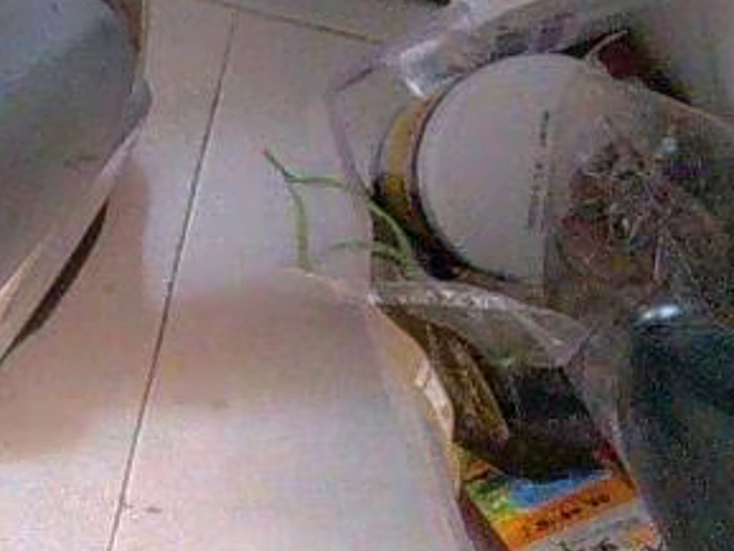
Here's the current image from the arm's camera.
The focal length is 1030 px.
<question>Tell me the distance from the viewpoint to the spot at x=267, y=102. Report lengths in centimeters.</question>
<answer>approximately 62.4 centimeters</answer>
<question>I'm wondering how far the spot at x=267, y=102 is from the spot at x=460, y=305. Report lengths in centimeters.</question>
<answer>approximately 38.3 centimeters</answer>
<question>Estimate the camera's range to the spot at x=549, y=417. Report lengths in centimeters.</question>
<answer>approximately 25.7 centimeters</answer>
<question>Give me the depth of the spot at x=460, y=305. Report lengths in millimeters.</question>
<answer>approximately 268 millimeters</answer>
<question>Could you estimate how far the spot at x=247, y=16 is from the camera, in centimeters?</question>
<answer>approximately 61.4 centimeters</answer>
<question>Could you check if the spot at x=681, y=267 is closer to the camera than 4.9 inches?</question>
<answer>no</answer>
